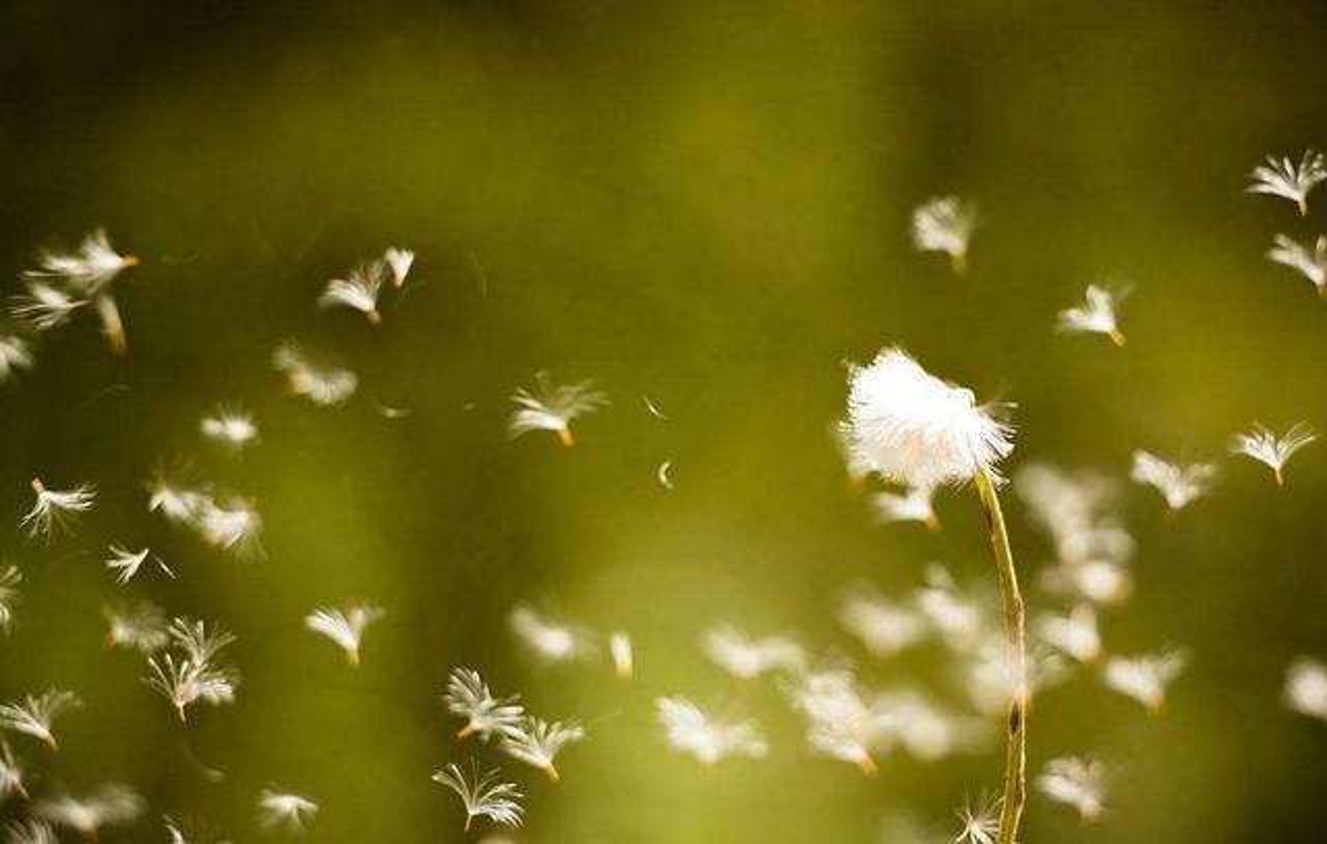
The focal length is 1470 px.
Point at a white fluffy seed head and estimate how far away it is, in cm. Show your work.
Position in the image: (919, 426)
Endpoints: (849, 390), (998, 461)
Size in the image = sqrt((998 - 849)^2 + (461 - 390)^2) = 165 px
Real size: about 1.6 cm
Depth = focal length * real size / size in the image = 1470 * 1.6 / 165 = 14.3 cm
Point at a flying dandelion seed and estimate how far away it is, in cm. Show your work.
Position in the image: (83, 264)
Endpoints: (23, 274), (135, 258)
Size in the image = sqrt((135 - 23)^2 + (274 - 258)^2) = 113 px
Real size: about 1.4 cm
Depth = focal length * real size / size in the image = 1470 * 1.4 / 113 = 18.2 cm
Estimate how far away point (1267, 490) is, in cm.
17.5
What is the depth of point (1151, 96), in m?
0.174
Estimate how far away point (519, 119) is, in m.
0.182
